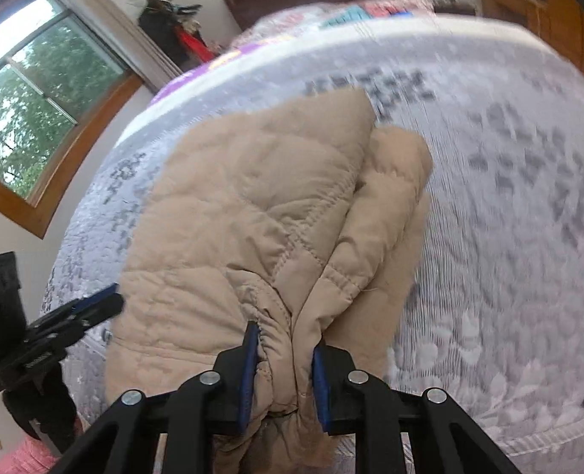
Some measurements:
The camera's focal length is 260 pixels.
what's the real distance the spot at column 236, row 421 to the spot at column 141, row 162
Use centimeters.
About 64.0 cm, straight-line.
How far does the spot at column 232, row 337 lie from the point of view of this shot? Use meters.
0.137 m.
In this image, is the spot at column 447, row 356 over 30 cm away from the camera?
no
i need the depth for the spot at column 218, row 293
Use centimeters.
I'd say 15.1 cm.
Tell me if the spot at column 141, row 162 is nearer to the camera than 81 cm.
yes
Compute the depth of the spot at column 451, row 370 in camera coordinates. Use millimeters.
About 145 mm from the camera.
